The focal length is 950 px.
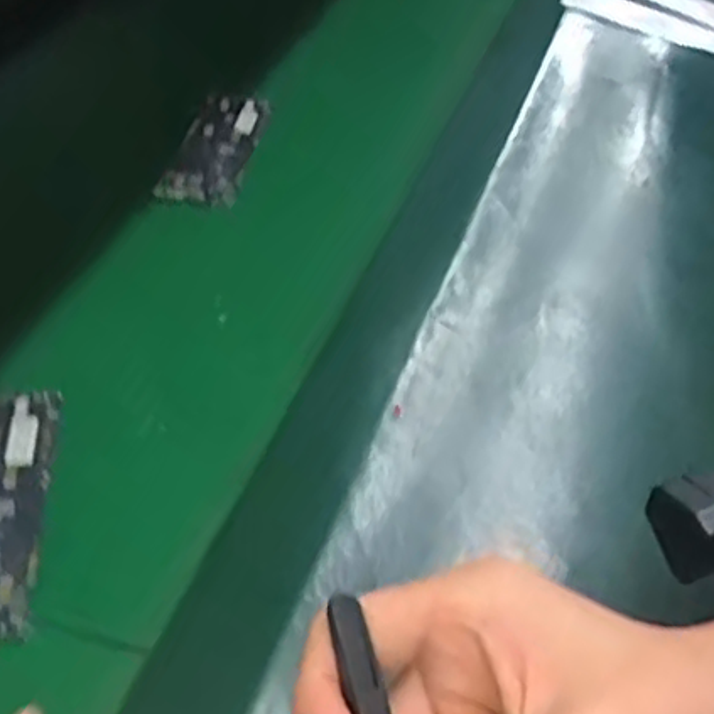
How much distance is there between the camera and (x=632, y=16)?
751mm

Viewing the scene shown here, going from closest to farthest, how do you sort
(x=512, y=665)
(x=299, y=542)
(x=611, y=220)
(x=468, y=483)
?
(x=512, y=665)
(x=299, y=542)
(x=468, y=483)
(x=611, y=220)

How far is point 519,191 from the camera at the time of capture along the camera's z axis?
1.799 ft

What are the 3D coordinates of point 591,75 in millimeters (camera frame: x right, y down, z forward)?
(165, -195, 676)

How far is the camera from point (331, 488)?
1.235 ft

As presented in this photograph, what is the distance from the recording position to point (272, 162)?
0.84 m

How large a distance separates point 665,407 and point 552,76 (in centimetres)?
30.7

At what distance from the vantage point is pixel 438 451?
0.40 metres

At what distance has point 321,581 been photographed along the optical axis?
1.134 feet

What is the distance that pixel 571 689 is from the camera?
9.11 inches

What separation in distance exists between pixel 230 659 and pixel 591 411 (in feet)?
0.67

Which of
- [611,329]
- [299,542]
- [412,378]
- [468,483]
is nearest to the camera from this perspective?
[299,542]

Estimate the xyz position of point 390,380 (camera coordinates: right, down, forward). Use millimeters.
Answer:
(16, 11, 429)

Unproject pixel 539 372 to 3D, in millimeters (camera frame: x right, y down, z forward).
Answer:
(87, 8, 447)

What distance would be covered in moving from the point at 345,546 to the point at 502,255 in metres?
0.21

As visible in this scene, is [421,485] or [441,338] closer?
[421,485]

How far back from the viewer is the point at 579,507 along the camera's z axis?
387mm

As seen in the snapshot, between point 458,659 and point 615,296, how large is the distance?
29.7 cm

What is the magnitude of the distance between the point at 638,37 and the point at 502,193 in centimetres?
26.5

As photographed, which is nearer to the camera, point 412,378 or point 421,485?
point 421,485

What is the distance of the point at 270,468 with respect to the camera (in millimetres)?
371

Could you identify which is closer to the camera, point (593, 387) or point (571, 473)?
point (571, 473)

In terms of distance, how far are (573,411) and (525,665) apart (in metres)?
0.20
